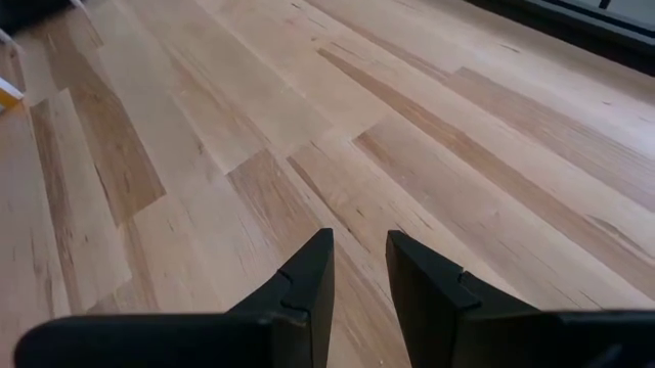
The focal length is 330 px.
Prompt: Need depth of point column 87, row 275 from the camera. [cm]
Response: 23.0

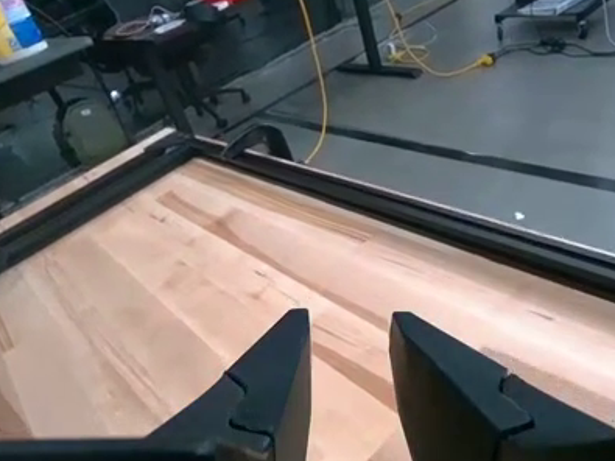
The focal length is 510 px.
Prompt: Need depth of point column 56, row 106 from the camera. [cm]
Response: 349.8

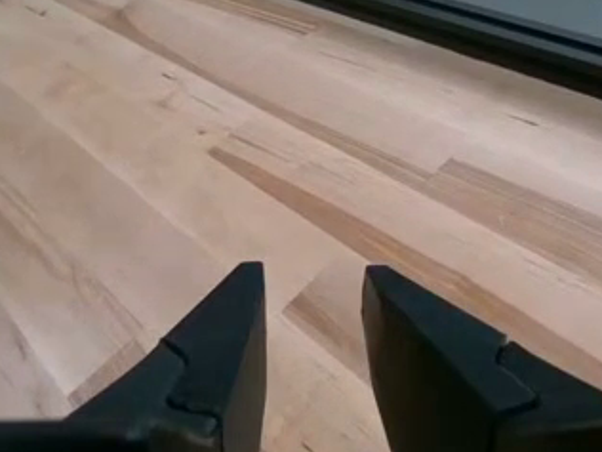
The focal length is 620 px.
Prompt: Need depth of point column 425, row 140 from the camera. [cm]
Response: 32.0

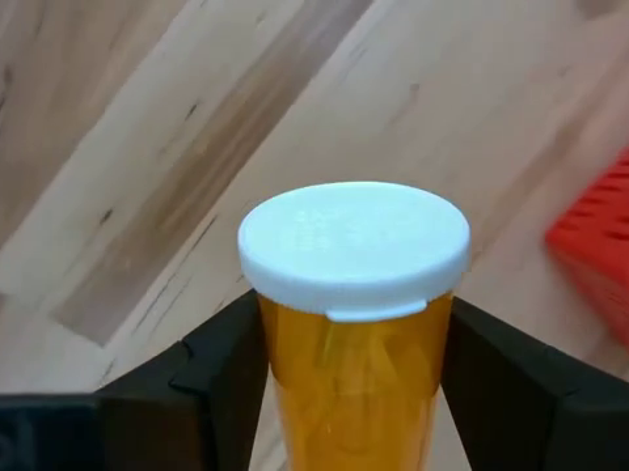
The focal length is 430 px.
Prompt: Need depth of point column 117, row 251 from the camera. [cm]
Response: 14.1

